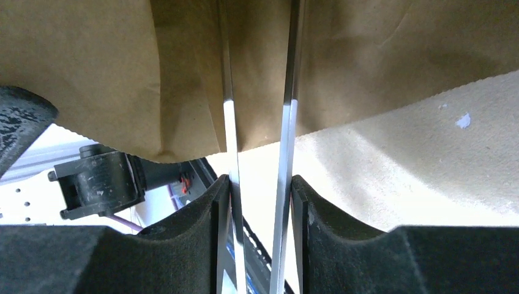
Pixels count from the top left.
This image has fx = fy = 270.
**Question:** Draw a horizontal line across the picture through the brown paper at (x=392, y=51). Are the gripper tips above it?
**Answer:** no

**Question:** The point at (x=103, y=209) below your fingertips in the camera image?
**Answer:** yes

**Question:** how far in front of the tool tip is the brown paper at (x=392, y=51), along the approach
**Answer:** 0.046 meters

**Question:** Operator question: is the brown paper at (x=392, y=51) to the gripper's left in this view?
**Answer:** no

